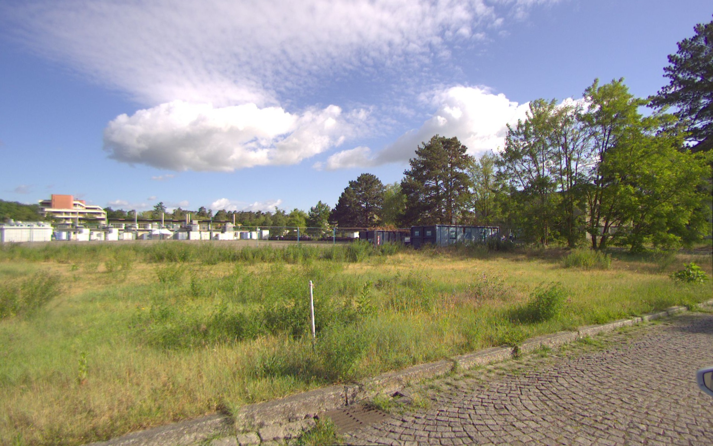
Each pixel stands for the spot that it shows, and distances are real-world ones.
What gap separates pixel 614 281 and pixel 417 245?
15802mm

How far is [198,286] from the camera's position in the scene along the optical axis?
7848mm

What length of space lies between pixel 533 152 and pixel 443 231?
8160 mm

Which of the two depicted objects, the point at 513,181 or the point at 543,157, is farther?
the point at 513,181

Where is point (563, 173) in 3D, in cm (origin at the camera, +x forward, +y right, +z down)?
(2413, 1351, -329)

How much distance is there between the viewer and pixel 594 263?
14702 millimetres

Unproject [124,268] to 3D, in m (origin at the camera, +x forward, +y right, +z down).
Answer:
(12.99, -8.33, 1.45)

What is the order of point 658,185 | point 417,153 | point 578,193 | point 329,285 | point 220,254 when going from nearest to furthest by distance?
1. point 329,285
2. point 220,254
3. point 658,185
4. point 578,193
5. point 417,153

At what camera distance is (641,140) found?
70.2ft

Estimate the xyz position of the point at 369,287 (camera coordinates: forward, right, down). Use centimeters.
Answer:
(914, 26, 147)

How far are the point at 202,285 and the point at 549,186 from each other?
25.5m

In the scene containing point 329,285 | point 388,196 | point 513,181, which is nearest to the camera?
point 329,285

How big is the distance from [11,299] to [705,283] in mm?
15245

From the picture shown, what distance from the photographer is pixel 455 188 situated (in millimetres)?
71466

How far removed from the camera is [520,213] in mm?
26013

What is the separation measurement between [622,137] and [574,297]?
673 inches

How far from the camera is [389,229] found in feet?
101

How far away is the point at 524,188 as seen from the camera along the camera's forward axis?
22799 millimetres

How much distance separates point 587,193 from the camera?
22.3 meters

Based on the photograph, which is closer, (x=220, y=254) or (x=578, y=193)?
(x=220, y=254)

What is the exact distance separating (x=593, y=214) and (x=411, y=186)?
43054 millimetres

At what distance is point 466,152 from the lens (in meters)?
68.7
